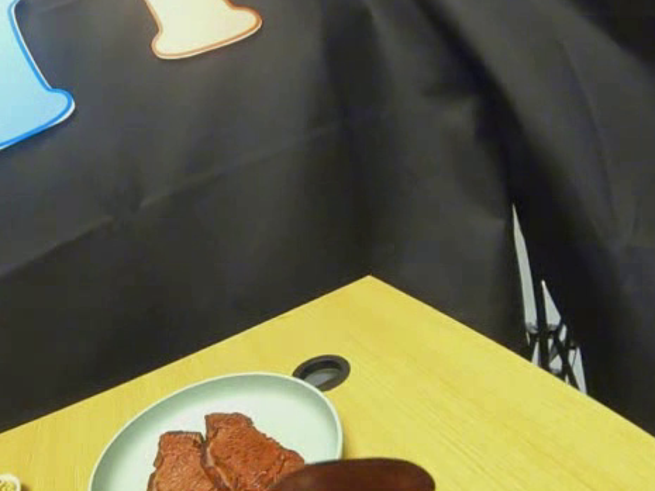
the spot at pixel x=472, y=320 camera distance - 70.8 cm
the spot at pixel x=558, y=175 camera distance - 57.8 cm
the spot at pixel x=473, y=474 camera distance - 24.8 cm
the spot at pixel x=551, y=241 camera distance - 64.8 cm
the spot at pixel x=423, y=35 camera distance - 62.1 cm
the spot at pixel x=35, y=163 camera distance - 48.8 cm
